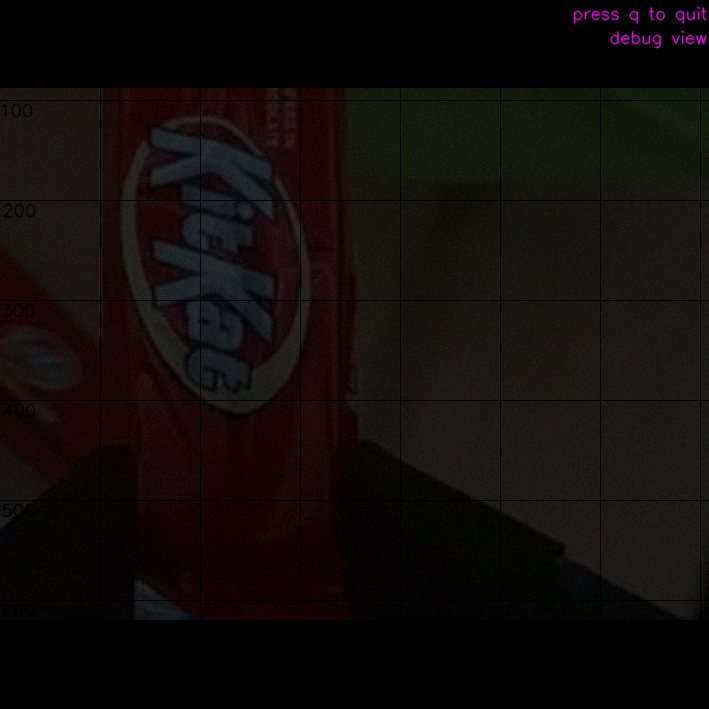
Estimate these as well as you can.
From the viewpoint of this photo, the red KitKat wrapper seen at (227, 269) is 10.3 cm away.
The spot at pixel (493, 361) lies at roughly 31.3 cm from the camera.
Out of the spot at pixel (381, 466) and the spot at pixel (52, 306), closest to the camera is the spot at pixel (381, 466).
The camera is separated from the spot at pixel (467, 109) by 22.5 cm.
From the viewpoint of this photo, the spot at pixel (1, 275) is 19.7 cm away.
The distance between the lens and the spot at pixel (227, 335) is 10.3 cm.
